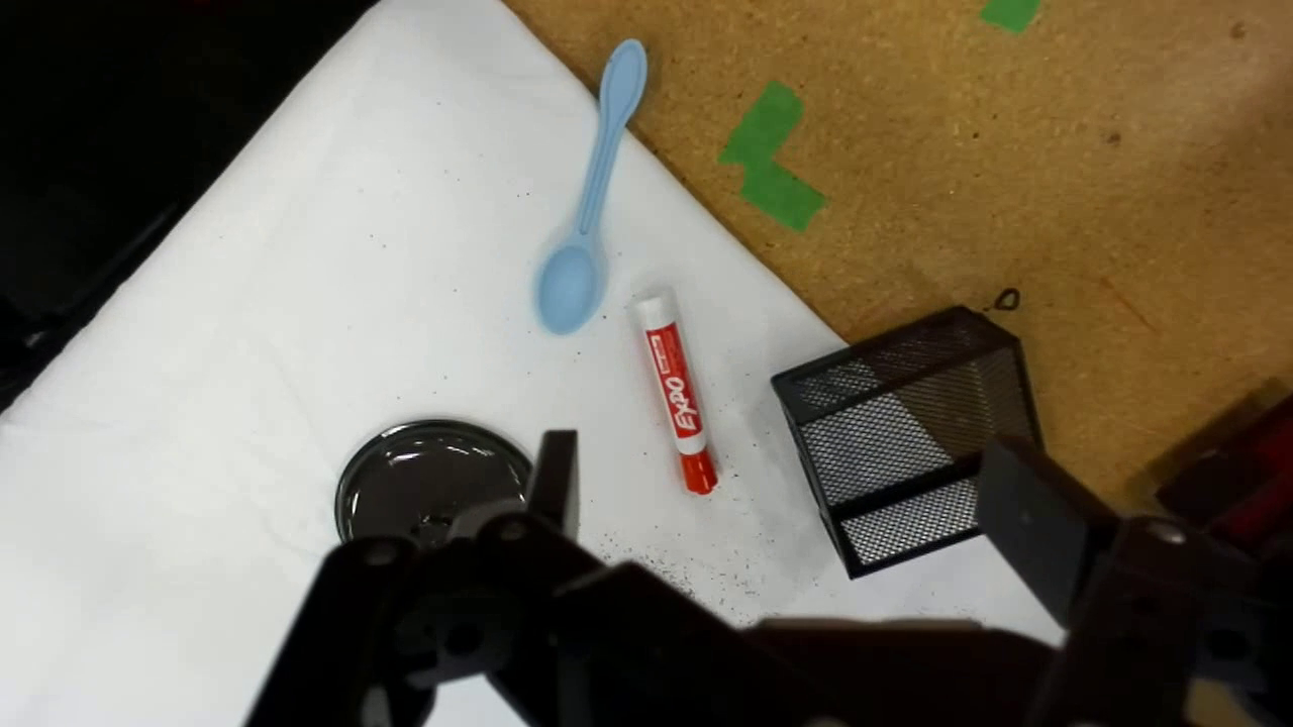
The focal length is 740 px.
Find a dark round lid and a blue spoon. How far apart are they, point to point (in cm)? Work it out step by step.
Dark round lid: at (428, 475), depth ≈ 41.8 cm
Blue spoon: at (569, 288), depth ≈ 38.5 cm
Gap in the image plane ≈ 13.1 cm
Depth gap = 41.8 − 38.5 = 3.3 cm
Distance = √(gap in the image plane² + depth gap²) = √(13.1² + 3.3²) = 13.5 cm
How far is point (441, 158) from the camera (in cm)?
36.4
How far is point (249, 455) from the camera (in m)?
0.42
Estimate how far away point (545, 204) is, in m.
0.37
